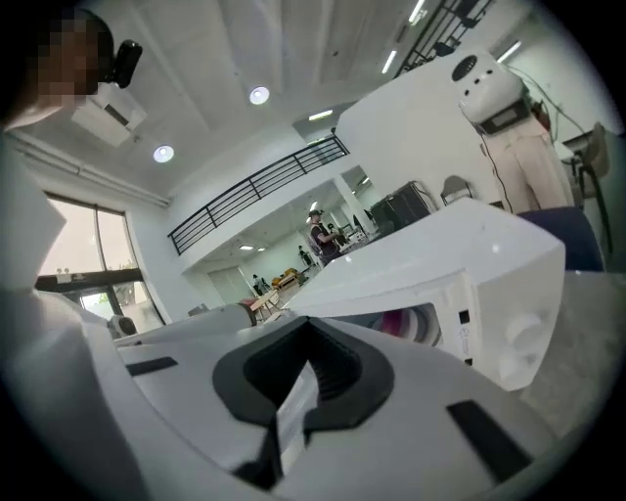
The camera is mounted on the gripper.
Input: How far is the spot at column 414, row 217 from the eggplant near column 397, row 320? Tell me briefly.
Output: Straight line: 2.95 m.
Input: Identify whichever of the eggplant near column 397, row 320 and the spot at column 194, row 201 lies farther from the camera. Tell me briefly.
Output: I think the spot at column 194, row 201.
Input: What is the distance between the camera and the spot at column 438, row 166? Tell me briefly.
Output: It's roughly 1.93 m from the lens.
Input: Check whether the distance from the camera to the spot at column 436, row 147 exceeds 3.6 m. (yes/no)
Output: No
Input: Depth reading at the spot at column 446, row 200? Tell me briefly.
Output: It's 2.00 m away.
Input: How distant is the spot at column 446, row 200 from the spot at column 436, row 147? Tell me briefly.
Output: Approximately 0.92 m.
